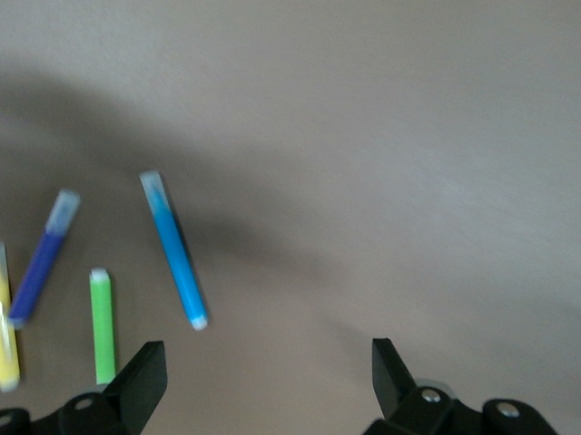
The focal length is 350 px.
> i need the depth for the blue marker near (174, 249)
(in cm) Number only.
27.5
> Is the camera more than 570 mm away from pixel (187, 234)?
no
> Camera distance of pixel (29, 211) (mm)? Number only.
293
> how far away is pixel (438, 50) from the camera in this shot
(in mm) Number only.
254
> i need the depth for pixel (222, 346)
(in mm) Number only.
300
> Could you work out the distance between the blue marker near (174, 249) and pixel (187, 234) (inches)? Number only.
0.7
